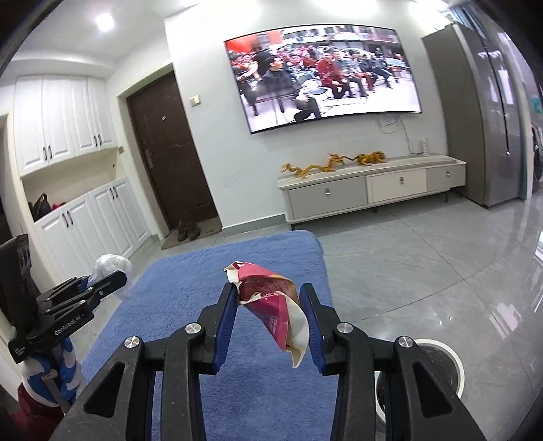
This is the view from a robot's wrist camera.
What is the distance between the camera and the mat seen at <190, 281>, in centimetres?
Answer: Close to 53.2 centimetres.
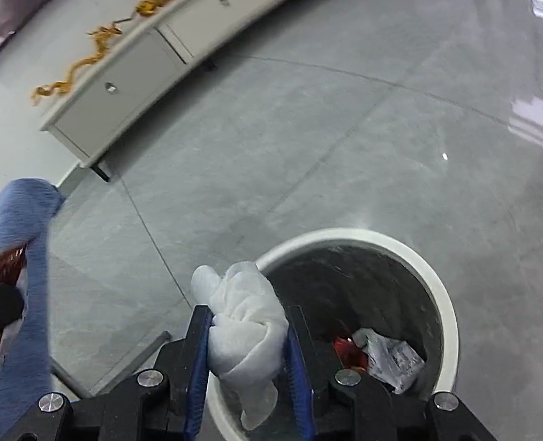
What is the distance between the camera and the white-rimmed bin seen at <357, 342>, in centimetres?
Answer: Close to 41.7 centimetres.
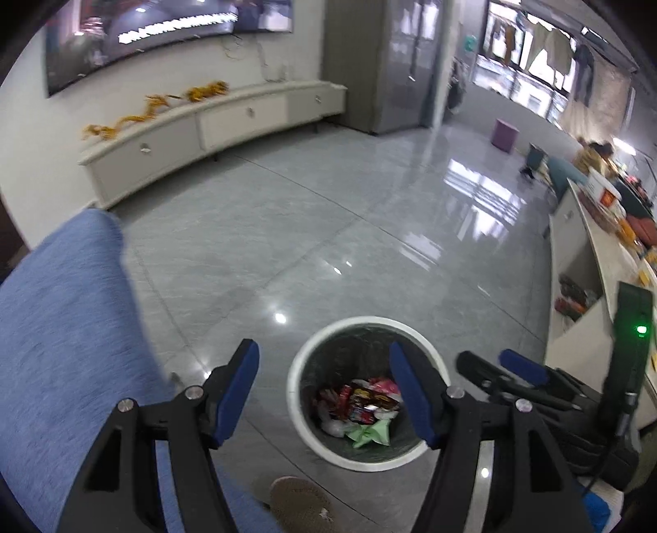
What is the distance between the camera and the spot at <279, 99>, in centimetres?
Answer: Close to 128.5 centimetres.
